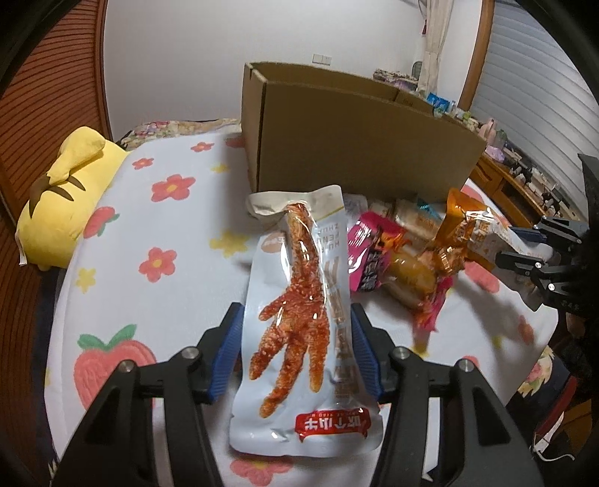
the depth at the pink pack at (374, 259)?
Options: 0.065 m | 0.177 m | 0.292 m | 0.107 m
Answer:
0.177 m
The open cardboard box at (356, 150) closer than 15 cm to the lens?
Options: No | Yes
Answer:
No
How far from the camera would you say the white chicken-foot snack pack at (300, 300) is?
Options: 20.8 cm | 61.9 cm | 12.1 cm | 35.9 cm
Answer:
12.1 cm
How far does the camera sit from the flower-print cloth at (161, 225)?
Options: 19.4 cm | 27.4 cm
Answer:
19.4 cm
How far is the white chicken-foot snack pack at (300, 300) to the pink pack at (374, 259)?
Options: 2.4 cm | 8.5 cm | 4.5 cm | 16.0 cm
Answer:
8.5 cm
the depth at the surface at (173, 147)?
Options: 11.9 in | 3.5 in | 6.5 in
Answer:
11.9 in
